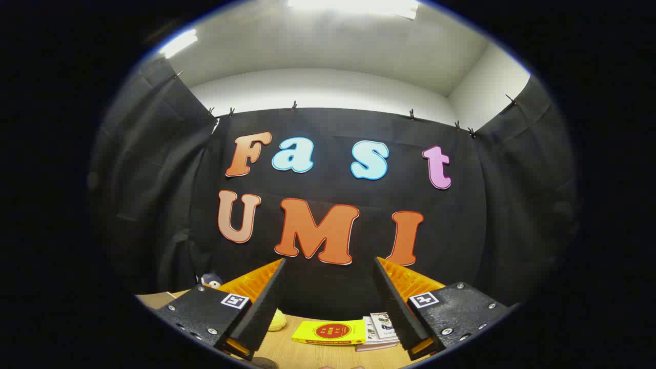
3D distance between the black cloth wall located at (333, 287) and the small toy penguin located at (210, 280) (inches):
21.2
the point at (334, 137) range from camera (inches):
34.1
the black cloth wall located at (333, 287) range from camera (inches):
25.3
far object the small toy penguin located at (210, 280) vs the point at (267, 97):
point at (267, 97)
